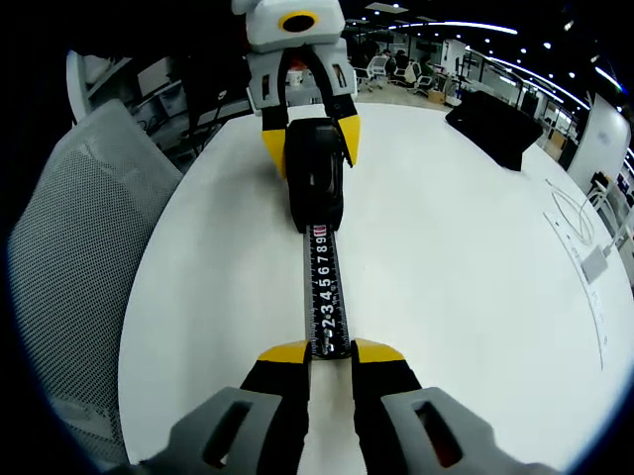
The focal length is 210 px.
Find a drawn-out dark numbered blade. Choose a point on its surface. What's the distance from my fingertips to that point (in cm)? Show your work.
Where the fingertips would meet: at (331, 339), depth ≈ 12.5 cm
Drawn-out dark numbered blade: at (327, 312), depth ≈ 13.1 cm
Ahead = object depth - fingertip depth = 13.1 - 12.5 = 0.6 cm
Right of the fingertips ≈ -0.3 cm
Down from the fingertips ≈ -1.7 cm
Total distance = √(ahead² + right² + down²) = √(0.6² + (-0.3)² + (-1.7)²) = 1.8 cm
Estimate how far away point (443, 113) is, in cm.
45.5
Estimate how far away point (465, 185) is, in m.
0.23
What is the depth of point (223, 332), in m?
0.13
